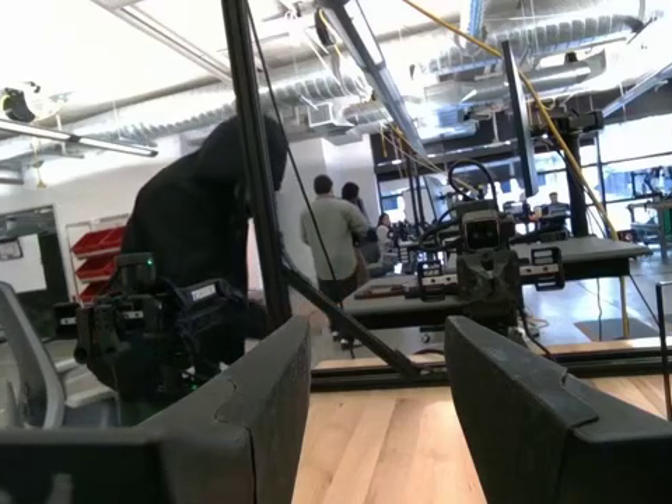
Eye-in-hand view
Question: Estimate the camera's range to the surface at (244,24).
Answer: Close to 0.80 meters.

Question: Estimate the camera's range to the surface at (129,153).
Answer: Close to 5.71 meters.

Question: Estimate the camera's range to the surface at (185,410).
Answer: Close to 0.06 meters.

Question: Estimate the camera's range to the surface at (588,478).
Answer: Close to 0.06 meters.

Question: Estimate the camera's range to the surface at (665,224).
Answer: Close to 5.17 meters.

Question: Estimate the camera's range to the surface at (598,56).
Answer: Close to 5.42 meters.

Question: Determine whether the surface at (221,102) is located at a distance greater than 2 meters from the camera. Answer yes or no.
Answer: yes

